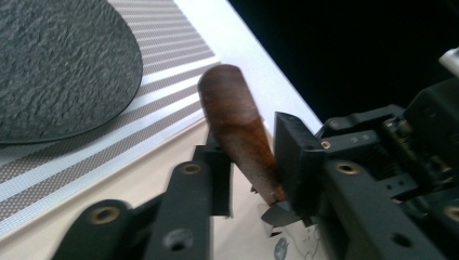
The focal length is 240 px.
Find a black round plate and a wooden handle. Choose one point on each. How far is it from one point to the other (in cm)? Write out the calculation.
Black round plate: at (70, 56), depth ~ 22.2 cm
Wooden handle: at (233, 116), depth ~ 7.1 cm
Difference across the image ~ 16.5 cm
Depth difference = 22.2 - 7.1 = 15.1 cm
Distance = sqrt(difference across the image**2 + depth difference**2) = sqrt(16.5**2 + 15.1**2) = 22.4 cm
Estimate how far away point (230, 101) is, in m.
0.072
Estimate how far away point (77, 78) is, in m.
0.215
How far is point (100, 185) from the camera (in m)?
0.188
